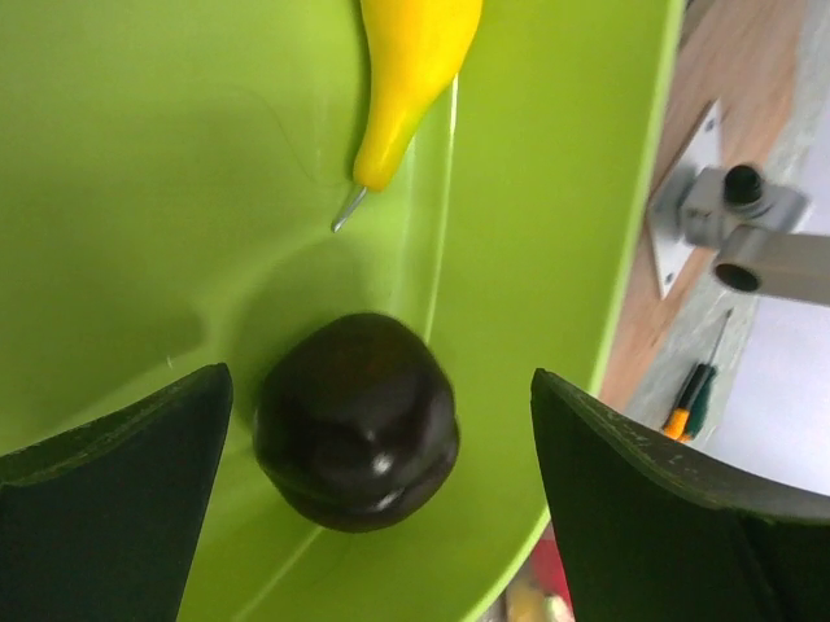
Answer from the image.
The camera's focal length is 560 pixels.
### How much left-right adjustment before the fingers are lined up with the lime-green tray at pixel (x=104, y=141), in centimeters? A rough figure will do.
6 centimeters left

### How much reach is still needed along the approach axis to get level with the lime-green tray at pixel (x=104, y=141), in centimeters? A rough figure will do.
3 centimeters

